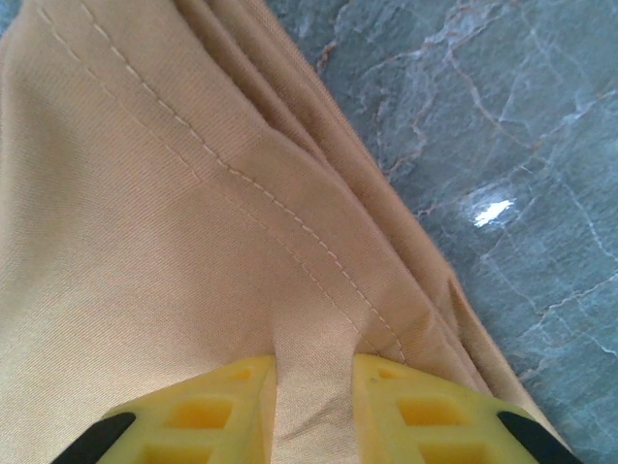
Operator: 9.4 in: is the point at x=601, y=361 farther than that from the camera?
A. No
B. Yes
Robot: A
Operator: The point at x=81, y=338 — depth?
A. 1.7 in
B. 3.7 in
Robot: B
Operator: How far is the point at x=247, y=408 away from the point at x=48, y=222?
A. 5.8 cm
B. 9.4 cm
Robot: A
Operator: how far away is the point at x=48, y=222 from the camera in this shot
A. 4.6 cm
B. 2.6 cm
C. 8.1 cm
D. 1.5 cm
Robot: C
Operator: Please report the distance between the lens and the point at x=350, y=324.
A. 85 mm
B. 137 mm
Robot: A
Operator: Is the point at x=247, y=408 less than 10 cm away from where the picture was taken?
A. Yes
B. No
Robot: A
